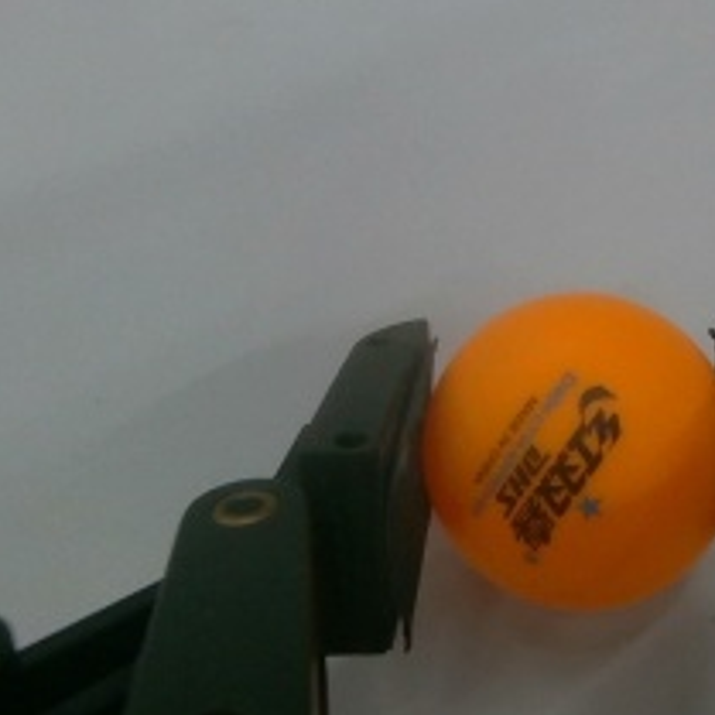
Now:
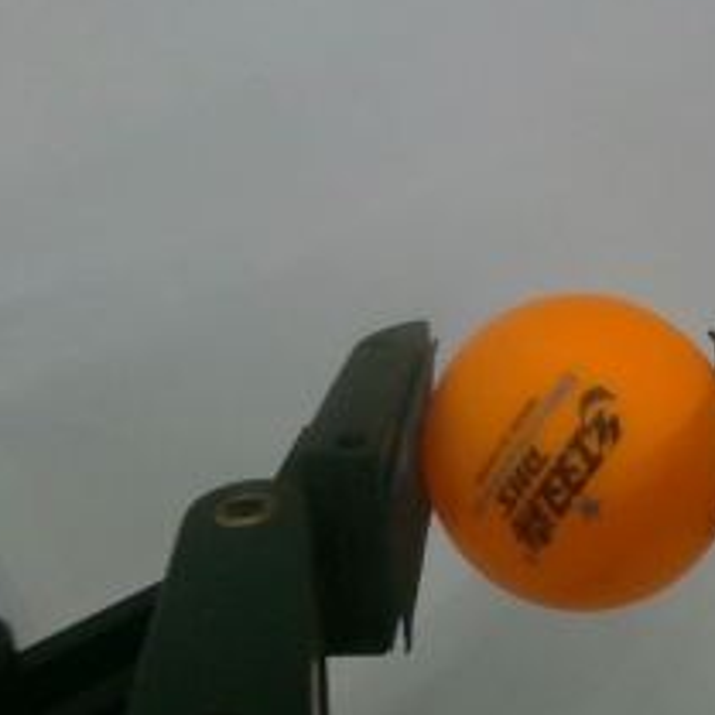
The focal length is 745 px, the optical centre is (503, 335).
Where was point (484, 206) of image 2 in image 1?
[588, 234]
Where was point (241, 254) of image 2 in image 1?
[156, 308]
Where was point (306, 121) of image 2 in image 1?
[302, 85]
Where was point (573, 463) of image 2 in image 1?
moved
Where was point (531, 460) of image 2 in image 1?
moved
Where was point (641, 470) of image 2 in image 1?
moved
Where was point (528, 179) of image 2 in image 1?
[664, 189]
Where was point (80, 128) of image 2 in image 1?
out of view
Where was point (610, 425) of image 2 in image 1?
moved
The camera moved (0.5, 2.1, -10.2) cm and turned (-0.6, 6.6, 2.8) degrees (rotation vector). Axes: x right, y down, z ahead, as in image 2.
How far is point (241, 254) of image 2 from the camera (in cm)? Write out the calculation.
In image 1: (156, 308)
Lens distortion: small
Without the rotation = (156, 308) rotated by (0.6, -6.6, -2.8) degrees = (44, 318)
Shift in x = 44 − 241 = -197 px
Pixels from centre = 44 − 503 = -459 px
Depth = (focal length × move right − pixels from centre × move ahead) / shift = (745 × 0.5 − (-459) × (-10.2)) / (-197) = (372.5 − 4681.8) / (-197) = -4309.3 / (-197) = 21.9 cm
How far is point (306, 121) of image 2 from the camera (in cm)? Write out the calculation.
In image 1: (302, 85)
Lens distortion: small
Without the rotation = (302, 85) rotated by (0.6, -6.6, -2.8) degrees = (193, 79)
Shift in x = 193 − 306 = -113 px
Pixels from centre = 193 − 503 = -310 px
Depth = (focal length × move right − pixels from centre × move ahead) / shift = (745 × 0.5 − (-310) × (-10.2)) / (-113) = (372.5 − 3162) / (-113) = -2789.5 / (-113) = 24.7 cm
